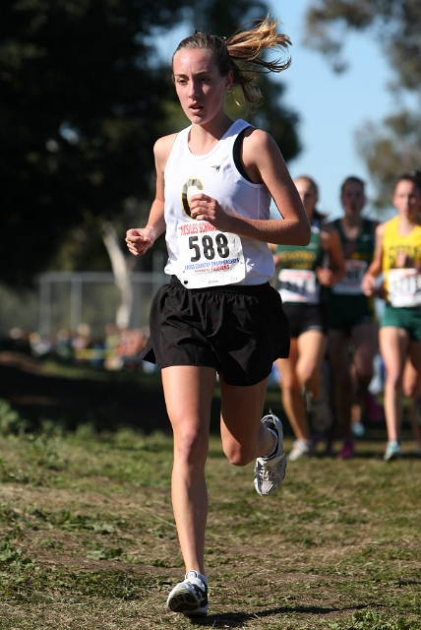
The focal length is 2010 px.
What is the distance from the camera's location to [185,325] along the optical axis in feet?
28.8

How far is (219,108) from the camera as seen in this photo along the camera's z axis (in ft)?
29.1

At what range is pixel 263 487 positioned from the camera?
10477mm

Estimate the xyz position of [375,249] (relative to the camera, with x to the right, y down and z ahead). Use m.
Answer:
(1.56, -0.62, 19.02)

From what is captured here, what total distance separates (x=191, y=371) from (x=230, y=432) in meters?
0.70

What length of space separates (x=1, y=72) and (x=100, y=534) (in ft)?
55.2

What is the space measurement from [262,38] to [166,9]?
22039mm

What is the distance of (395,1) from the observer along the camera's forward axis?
2361 inches

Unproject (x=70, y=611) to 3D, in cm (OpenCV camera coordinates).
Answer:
(-57, 120, 815)

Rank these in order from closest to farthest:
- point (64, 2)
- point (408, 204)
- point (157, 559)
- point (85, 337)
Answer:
1. point (157, 559)
2. point (408, 204)
3. point (64, 2)
4. point (85, 337)

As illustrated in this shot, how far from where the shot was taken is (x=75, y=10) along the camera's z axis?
90.4ft

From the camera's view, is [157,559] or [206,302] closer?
[206,302]

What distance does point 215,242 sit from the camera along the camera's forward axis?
8797 millimetres

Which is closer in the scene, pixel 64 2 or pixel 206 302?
pixel 206 302

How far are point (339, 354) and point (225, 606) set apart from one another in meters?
10.7

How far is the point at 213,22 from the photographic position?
74312mm

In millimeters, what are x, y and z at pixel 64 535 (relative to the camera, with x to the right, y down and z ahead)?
(-791, 1196, 10898)

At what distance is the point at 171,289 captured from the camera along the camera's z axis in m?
9.03

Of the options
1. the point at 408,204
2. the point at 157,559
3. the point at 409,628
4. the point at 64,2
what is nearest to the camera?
the point at 409,628

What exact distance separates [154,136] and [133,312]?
47.0 metres

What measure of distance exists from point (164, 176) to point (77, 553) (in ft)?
7.11

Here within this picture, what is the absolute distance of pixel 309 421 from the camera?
29250 mm

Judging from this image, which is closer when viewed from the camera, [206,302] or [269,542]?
[206,302]
